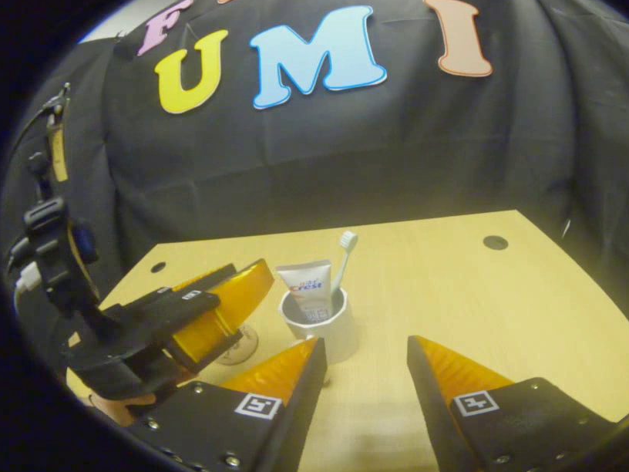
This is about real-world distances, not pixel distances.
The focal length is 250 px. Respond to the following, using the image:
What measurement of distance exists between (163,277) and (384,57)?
82.1 centimetres

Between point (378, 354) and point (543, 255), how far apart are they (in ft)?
1.26

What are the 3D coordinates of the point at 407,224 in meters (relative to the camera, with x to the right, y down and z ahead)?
(0.221, -0.030, 0.562)

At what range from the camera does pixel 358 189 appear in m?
0.63

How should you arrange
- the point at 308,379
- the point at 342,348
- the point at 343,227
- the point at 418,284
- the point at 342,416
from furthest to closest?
the point at 343,227
the point at 418,284
the point at 342,348
the point at 342,416
the point at 308,379

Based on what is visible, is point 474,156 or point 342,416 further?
point 474,156

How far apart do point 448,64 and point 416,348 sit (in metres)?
0.67

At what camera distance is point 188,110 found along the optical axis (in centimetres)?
62.8

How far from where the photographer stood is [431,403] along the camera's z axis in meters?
0.07

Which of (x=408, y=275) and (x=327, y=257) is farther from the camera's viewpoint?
(x=327, y=257)

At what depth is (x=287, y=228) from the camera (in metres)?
0.73

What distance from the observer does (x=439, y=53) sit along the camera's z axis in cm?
39.1

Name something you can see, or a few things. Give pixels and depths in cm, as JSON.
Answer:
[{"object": "wooden desktop", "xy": [490, 308], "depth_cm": 27.3}]

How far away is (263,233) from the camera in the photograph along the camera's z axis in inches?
30.04

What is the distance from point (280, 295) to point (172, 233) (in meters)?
0.68

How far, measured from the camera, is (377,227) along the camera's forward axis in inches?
22.85

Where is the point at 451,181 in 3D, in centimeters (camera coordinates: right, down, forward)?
(34.7, -16.1, 55.4)

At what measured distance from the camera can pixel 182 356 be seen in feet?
0.43
